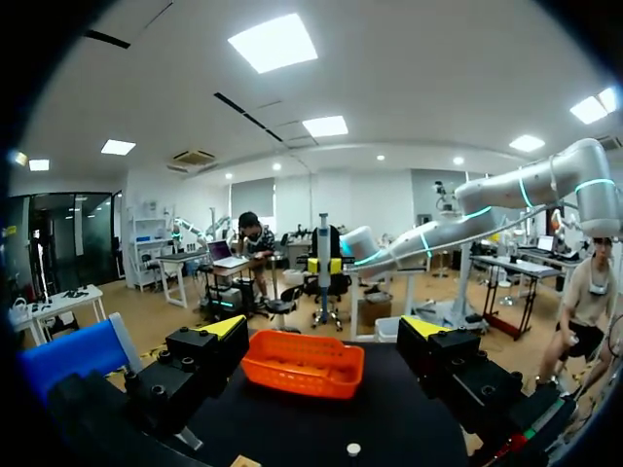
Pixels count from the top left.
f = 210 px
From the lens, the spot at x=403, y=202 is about 490cm away.
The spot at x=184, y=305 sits 247cm from the camera.
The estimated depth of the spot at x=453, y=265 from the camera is 425cm.
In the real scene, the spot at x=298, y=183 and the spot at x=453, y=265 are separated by 452cm, point to point.
